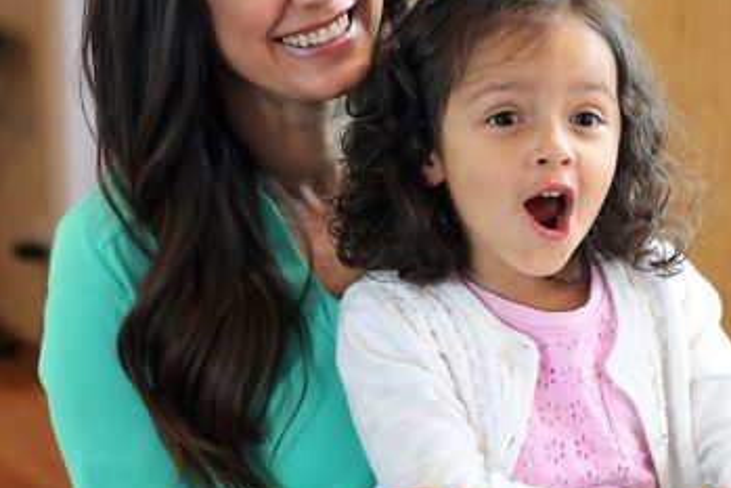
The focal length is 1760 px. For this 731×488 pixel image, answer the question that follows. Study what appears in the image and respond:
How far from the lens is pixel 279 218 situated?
60.1 inches

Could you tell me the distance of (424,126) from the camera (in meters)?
1.40

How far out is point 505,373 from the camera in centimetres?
130

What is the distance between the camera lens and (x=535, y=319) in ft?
4.35

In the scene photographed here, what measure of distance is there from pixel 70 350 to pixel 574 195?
0.43 m

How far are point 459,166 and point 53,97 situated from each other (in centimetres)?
341

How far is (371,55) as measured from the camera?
58.4 inches

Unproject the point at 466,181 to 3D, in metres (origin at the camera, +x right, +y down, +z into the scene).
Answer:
(0.08, -0.05, 1.32)

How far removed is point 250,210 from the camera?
1494 mm

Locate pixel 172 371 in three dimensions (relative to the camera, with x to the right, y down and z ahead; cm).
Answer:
(-15, 10, 141)

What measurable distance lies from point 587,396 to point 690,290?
14 cm

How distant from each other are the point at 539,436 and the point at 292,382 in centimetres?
25

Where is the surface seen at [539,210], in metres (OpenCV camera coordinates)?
(0.13, -0.02, 1.29)

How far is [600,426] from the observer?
131 cm

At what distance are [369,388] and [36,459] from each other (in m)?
2.84

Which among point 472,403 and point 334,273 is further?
point 334,273

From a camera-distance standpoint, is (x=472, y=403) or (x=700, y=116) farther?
(x=700, y=116)

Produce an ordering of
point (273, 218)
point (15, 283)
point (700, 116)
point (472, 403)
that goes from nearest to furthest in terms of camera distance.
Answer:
point (472, 403) → point (273, 218) → point (700, 116) → point (15, 283)

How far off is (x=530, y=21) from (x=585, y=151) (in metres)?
0.11

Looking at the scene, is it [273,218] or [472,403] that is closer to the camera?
[472,403]

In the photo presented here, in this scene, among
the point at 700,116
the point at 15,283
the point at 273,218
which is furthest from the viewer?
the point at 15,283

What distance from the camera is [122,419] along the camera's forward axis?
4.67ft

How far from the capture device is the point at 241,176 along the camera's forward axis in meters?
1.52
